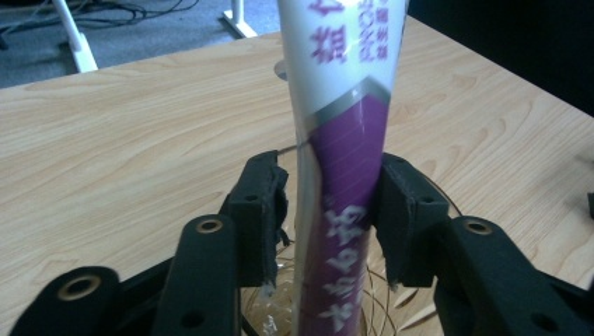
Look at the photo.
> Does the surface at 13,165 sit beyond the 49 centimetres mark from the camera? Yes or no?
No.
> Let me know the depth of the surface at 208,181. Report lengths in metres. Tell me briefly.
The estimated depth of the surface at 208,181 from the camera is 0.220 metres.
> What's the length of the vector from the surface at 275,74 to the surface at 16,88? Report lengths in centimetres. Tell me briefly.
The straight-line distance between the surface at 275,74 and the surface at 16,88 is 22.9 centimetres.
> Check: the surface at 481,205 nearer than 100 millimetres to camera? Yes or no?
No.
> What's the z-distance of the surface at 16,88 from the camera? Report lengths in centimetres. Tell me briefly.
The surface at 16,88 has a depth from the camera of 26.1 centimetres.
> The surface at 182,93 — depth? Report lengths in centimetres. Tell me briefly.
The depth of the surface at 182,93 is 28.2 centimetres.
